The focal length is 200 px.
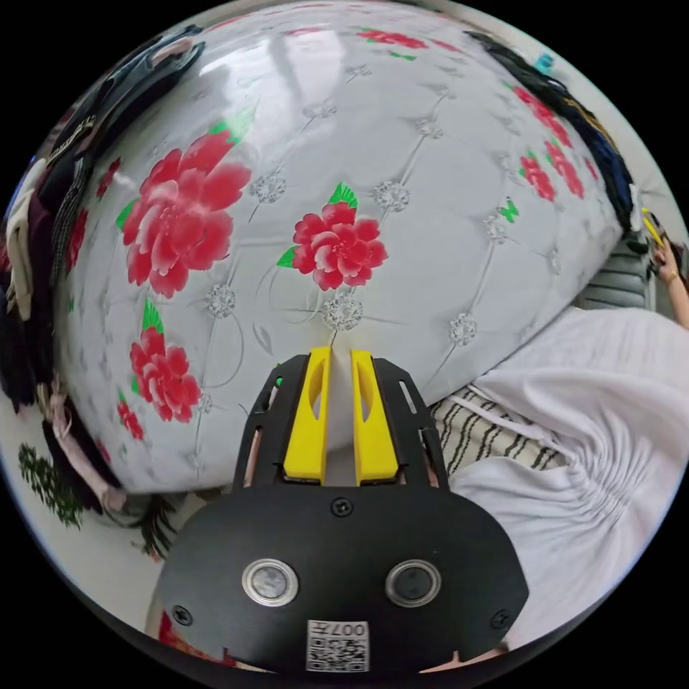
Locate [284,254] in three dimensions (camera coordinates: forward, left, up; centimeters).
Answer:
(14.3, 4.8, 7.4)

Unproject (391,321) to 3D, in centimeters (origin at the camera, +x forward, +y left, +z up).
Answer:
(15.8, -3.6, 2.3)

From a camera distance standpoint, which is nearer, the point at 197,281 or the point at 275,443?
the point at 275,443

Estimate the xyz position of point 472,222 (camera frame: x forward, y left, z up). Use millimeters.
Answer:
(140, -114, 115)

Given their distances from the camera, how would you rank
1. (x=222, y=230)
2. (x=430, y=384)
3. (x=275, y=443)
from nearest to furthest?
(x=275, y=443) < (x=222, y=230) < (x=430, y=384)

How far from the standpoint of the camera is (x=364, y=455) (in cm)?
6.6

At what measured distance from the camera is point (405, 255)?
0.15 metres

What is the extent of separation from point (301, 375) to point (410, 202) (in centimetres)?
15.7

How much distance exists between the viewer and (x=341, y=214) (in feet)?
0.45

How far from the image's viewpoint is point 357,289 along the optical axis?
0.15 meters

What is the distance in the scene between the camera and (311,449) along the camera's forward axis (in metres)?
0.07

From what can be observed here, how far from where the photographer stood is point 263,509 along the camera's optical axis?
0.04 meters

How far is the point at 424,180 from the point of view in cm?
13.0

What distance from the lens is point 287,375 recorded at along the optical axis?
3.84 inches

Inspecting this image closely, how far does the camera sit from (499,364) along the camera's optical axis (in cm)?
18.2

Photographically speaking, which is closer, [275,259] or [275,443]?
[275,443]

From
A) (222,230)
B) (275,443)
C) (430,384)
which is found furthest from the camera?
(430,384)

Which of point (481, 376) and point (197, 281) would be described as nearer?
point (197, 281)

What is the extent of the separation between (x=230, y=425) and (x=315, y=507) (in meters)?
0.18

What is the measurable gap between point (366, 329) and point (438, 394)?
0.330ft

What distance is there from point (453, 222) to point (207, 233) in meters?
0.21

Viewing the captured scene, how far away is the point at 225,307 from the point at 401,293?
0.15 metres

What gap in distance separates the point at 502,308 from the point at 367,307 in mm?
134
